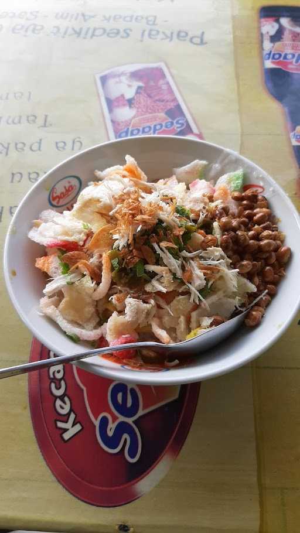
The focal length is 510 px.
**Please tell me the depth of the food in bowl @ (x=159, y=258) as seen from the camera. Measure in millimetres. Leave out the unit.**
292

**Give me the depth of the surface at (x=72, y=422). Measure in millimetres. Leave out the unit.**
296

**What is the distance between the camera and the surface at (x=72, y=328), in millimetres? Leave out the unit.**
286

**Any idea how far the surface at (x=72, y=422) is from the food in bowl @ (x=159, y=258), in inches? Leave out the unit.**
4.3

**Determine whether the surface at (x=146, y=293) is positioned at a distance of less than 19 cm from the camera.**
no

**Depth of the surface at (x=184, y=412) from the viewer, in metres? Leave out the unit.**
0.295

